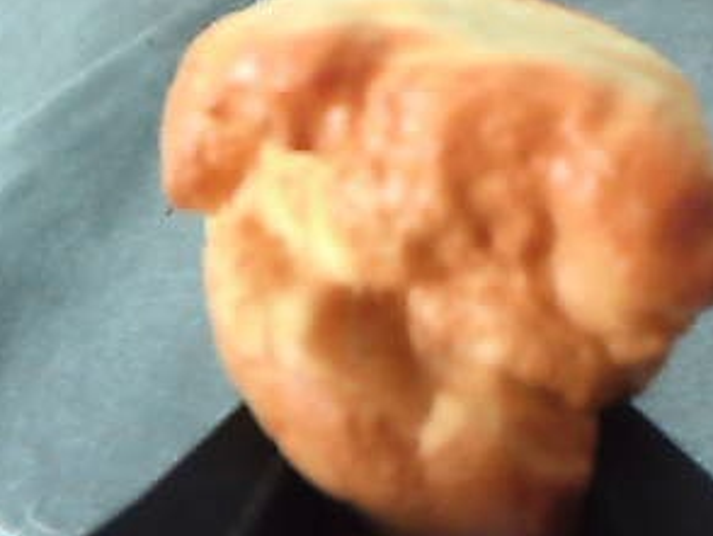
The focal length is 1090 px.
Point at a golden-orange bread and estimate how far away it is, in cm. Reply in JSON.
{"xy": [461, 185], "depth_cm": 8.2}
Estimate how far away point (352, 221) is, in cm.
8.2
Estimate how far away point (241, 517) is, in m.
0.08
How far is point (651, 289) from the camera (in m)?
0.08
